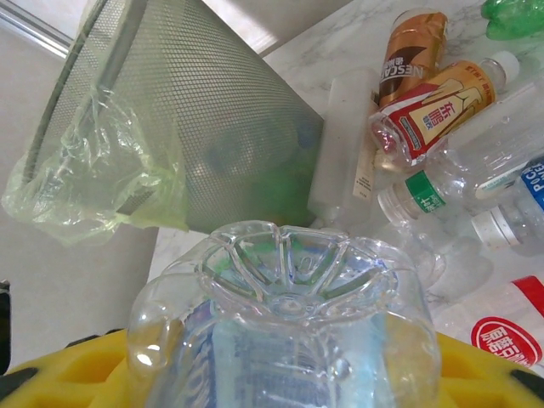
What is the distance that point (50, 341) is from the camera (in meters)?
0.608

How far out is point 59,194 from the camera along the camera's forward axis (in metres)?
0.239

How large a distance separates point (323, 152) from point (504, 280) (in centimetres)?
20.8

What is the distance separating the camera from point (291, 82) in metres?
0.554

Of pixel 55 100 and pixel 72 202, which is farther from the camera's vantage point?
pixel 55 100

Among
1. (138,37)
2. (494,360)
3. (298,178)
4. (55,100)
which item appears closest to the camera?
(494,360)

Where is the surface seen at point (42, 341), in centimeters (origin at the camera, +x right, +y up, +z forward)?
(-41.4, -24.3, 59.9)

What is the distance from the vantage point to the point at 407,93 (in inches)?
11.51

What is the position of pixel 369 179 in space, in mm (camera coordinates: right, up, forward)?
(104, 29, 356)

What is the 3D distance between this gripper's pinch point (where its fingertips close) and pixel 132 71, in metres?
0.207

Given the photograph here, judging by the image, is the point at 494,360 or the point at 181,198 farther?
the point at 181,198

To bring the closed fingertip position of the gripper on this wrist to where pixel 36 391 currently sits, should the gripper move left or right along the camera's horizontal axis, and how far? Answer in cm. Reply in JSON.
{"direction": "left", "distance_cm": 4.0}

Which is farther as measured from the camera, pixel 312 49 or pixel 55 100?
pixel 312 49

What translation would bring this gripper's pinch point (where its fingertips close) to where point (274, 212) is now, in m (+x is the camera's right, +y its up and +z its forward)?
(0.002, 0.029, 0.283)

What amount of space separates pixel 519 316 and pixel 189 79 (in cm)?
28.8

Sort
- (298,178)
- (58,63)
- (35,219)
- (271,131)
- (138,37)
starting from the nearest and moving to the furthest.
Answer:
(138,37) < (35,219) < (271,131) < (298,178) < (58,63)

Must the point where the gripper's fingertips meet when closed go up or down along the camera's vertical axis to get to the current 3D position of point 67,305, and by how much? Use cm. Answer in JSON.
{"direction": "down", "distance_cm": 15.3}

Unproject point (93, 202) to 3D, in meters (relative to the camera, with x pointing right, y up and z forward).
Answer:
(-0.134, 0.003, 0.250)

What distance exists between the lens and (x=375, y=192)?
0.361m

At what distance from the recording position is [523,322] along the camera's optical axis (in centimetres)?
21.4

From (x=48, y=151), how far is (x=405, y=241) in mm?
410

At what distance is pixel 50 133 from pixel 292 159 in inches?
11.61

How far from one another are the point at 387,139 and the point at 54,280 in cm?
63.8

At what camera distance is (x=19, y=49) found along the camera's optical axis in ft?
2.125

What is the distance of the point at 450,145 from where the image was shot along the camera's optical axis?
28.0 cm

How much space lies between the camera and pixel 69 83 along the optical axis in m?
0.416

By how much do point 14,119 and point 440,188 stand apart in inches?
28.59
